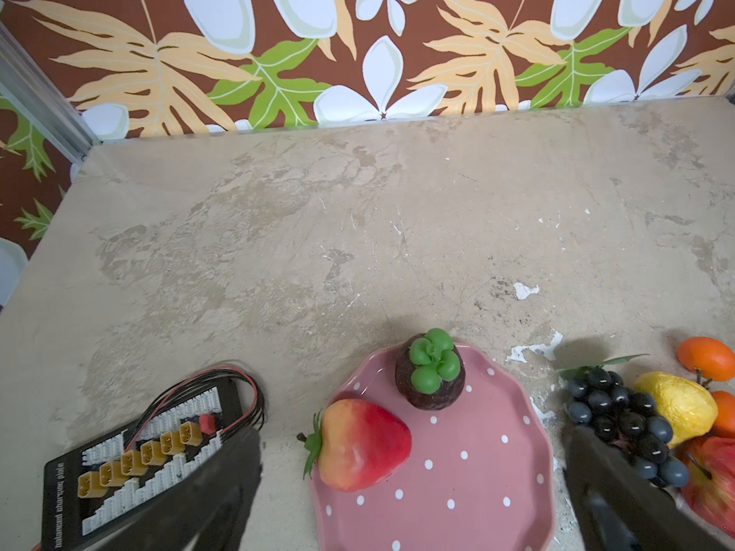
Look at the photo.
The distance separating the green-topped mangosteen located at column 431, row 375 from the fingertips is 0.15 metres.
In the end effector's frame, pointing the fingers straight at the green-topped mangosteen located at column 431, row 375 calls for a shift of 0.01 metres to the right and 0.09 metres down.
